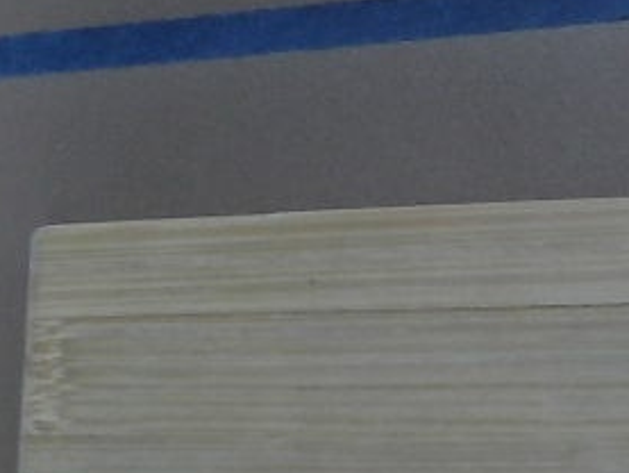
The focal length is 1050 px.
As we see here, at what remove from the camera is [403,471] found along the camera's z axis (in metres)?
0.19

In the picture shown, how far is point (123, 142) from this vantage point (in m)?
0.23

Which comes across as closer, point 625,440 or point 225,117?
point 625,440

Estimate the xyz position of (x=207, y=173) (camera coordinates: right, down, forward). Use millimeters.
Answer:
(-22, -13, 222)

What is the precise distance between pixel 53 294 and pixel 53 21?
65 mm

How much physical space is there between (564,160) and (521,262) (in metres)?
0.03

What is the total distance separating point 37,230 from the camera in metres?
0.23

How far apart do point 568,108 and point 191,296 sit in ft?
0.27

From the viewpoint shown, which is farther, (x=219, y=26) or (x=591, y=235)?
(x=219, y=26)

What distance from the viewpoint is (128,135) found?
22.9 centimetres

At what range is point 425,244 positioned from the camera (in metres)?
0.20

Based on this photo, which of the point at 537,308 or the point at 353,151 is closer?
the point at 537,308

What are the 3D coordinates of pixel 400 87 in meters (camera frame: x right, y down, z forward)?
(0.018, -0.030, 0.217)

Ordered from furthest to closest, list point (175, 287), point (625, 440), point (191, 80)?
point (191, 80) > point (175, 287) > point (625, 440)

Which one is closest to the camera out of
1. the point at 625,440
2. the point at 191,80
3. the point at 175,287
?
the point at 625,440

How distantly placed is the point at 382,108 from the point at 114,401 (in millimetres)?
79

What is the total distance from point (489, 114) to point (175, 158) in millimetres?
66

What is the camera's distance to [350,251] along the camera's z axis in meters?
0.20

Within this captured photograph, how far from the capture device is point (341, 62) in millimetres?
222

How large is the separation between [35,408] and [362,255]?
71 millimetres

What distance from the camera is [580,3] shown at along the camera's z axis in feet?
0.70

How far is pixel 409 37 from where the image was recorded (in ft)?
0.72

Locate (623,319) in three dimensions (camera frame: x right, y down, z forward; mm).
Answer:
(55, 15, 185)
